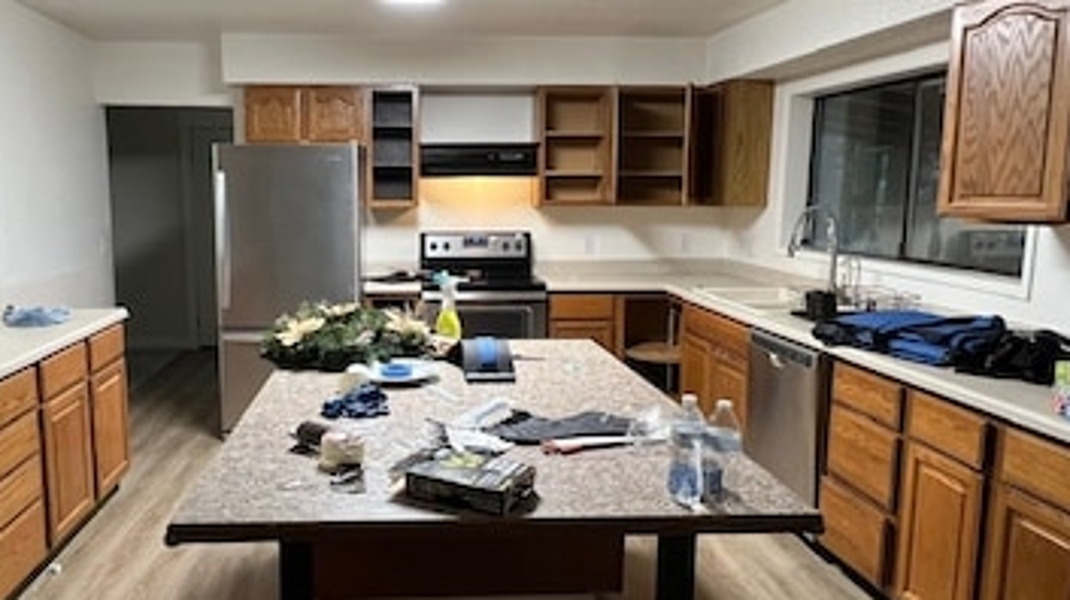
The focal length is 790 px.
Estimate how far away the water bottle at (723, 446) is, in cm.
158.2
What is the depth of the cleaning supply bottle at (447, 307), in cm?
280.9
